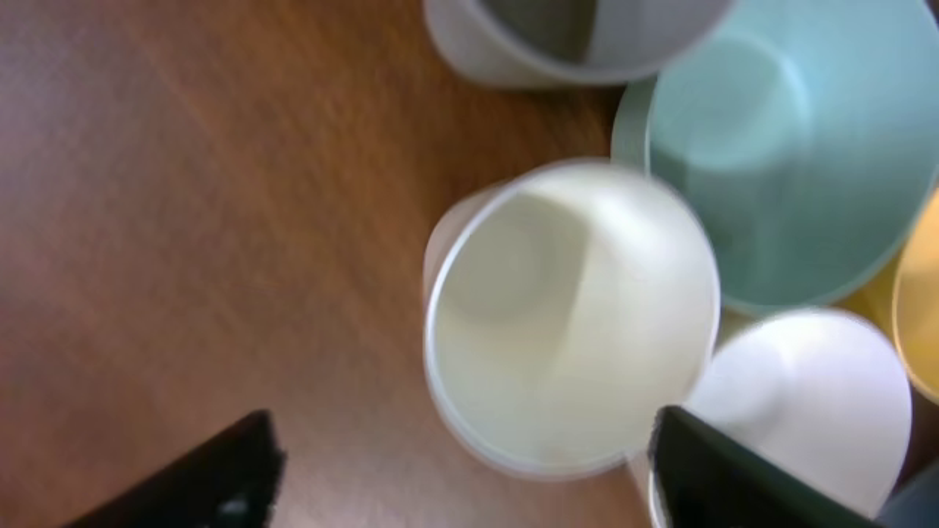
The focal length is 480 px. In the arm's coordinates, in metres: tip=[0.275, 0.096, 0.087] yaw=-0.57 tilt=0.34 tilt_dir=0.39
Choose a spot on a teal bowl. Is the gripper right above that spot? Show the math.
Teal bowl: at (784, 123)
Spot straight below the gripper: (450, 391)
Gap right in the picture ~ 0.158 m
Gap up in the picture ~ 0.076 m
Picture right, in the arm's axes = (cos(yaw), sin(yaw)) = (cos(-0.57), sin(-0.57)) = (0.842, -0.540)
Picture up, in the arm's axes = (-sin(yaw), cos(yaw)) = (0.540, 0.842)
Move = gap right * picture right + gap up * picture up = 0.158 * (0.842, -0.540) + 0.076 * (0.540, 0.842) = (0.174, -0.021) m
Goal = tip + move = (0.275, 0.096) + (0.174, -0.021) = (0.449, 0.075) m
Distance to move = sqrt(0.174**2 + (-0.021)**2) = 0.175 m
Lined up (within 0.02 m)? 0.175 >= 0.02, so no
